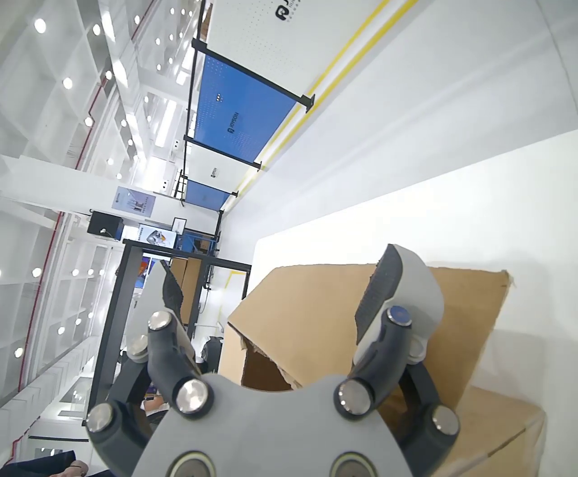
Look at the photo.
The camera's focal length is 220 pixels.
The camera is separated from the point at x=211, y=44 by 1.70 m.
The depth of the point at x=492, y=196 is 0.19 m.
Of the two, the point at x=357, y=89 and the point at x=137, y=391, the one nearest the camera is the point at x=137, y=391.
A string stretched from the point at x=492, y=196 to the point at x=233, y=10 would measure 2.13 m.
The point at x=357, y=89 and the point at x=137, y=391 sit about 1.91 m from each other.
